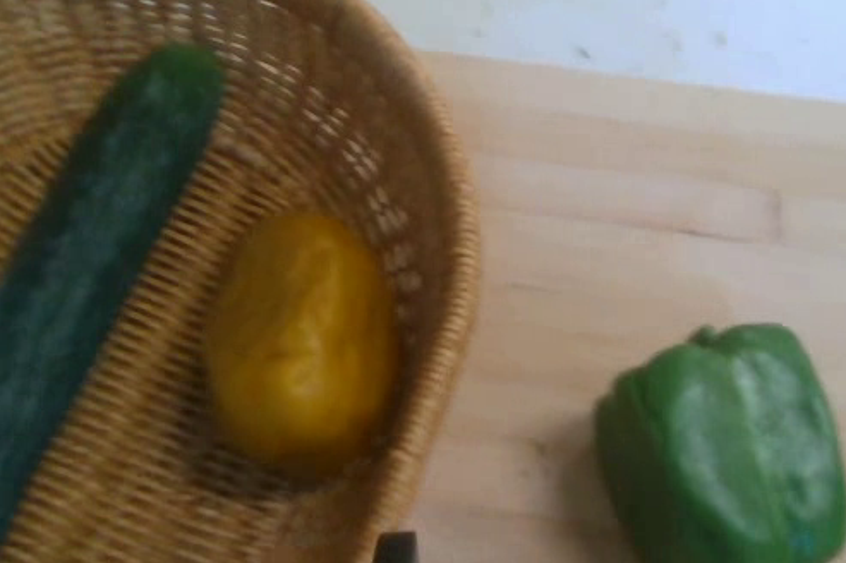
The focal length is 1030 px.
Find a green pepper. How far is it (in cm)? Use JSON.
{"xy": [726, 459], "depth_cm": 31.8}
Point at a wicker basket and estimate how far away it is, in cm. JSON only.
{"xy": [445, 227], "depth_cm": 32.7}
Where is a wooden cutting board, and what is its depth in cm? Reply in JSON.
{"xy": [678, 193], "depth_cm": 41.6}
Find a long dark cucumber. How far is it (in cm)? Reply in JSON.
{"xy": [57, 313], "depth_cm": 33.7}
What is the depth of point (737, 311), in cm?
40.0
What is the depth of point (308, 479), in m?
0.346
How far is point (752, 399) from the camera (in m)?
0.323
